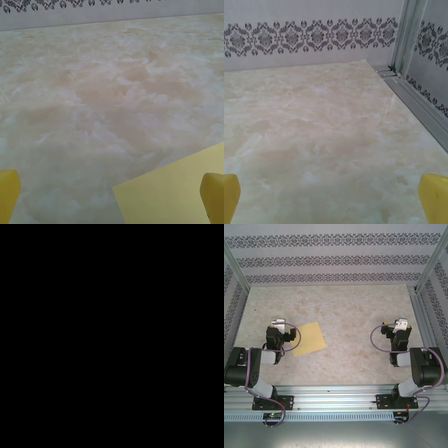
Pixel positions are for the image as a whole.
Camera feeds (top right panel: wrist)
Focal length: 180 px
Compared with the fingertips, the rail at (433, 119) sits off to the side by twenty-two centimetres to the right.
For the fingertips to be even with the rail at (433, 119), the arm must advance twenty-seven centimetres.
